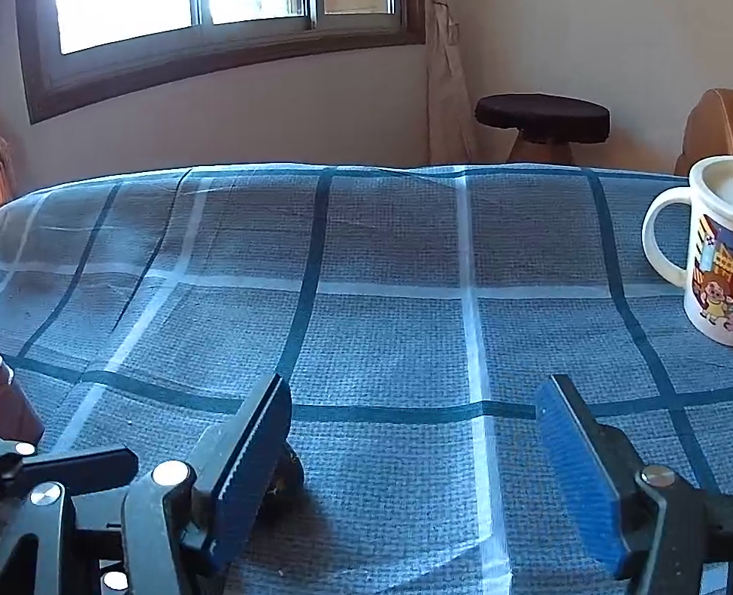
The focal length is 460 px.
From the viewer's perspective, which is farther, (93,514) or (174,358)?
(174,358)

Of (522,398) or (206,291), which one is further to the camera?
(206,291)

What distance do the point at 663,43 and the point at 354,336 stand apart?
7.293 ft

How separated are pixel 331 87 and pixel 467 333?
167.3cm

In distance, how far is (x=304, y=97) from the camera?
1.60 metres

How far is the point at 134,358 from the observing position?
253 mm

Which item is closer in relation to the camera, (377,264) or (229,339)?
(229,339)

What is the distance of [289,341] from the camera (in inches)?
10.71

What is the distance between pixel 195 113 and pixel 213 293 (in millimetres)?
1191

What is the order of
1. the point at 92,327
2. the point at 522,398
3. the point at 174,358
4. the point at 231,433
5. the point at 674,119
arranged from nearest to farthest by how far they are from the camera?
the point at 231,433 → the point at 522,398 → the point at 174,358 → the point at 92,327 → the point at 674,119

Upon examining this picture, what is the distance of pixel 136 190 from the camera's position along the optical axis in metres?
0.37

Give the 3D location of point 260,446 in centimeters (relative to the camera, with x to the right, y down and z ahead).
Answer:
(-2.4, 3.3, 9.8)

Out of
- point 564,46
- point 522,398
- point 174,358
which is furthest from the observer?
point 564,46

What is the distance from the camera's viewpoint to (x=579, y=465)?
8.6cm

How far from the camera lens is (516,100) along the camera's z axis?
1.84 metres

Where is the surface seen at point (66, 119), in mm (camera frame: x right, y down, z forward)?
(-795, -436, 951)

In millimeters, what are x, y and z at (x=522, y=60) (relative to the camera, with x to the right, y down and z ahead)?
(783, -1213, 2045)

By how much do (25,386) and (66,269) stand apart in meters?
0.13

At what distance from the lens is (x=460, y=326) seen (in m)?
0.27

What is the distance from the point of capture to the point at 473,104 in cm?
228.8

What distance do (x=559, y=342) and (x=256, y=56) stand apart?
1476 millimetres

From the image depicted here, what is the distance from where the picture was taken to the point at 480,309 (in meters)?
0.28

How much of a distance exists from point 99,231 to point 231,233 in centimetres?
13.6
